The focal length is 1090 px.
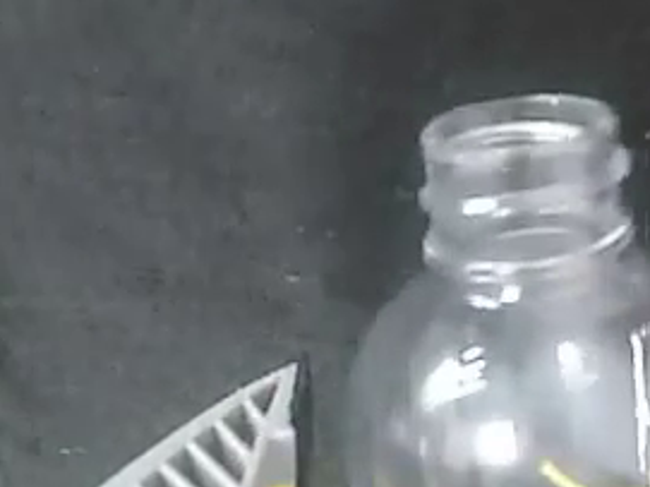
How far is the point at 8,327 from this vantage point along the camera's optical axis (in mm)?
148

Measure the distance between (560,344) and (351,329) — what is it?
0.118 feet

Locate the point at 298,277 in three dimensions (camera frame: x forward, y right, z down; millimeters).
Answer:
(137, -3, 4)

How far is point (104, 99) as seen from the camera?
0.133 metres

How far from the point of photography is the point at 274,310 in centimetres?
13.9

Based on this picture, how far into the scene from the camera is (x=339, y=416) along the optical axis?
0.143 meters

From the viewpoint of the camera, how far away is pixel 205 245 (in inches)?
5.42

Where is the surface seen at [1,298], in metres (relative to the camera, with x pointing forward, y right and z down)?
(0.146, -0.042, 0.007)

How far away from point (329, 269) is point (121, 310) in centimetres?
2.8

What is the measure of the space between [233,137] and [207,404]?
0.037m

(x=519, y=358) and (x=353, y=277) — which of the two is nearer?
(x=519, y=358)

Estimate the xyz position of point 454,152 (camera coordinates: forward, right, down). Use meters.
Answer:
(0.112, 0.013, -0.009)

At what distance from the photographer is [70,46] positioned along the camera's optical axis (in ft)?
0.431

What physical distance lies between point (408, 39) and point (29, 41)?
0.045 meters

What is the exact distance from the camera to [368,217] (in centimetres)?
13.2

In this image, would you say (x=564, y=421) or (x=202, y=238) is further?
(x=202, y=238)

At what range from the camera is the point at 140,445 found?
0.151 metres

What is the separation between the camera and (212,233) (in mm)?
137

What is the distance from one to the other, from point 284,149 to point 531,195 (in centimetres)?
3.4
